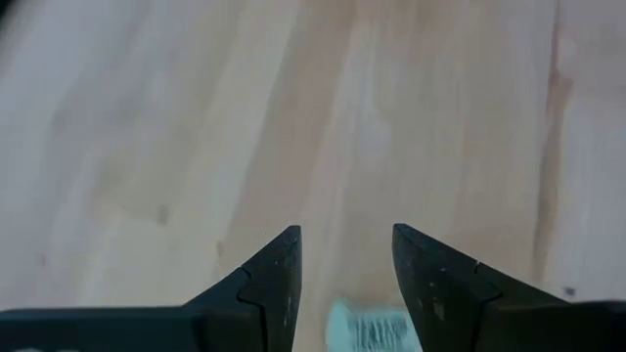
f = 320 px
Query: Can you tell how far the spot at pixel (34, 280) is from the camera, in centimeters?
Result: 22.7
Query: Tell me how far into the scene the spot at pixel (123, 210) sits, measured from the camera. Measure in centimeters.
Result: 23.3
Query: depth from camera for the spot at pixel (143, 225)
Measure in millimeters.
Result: 227
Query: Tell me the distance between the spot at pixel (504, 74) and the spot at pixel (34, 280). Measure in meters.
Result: 0.365
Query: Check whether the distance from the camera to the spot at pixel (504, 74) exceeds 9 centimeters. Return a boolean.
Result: true
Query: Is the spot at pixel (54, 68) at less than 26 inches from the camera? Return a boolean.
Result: true
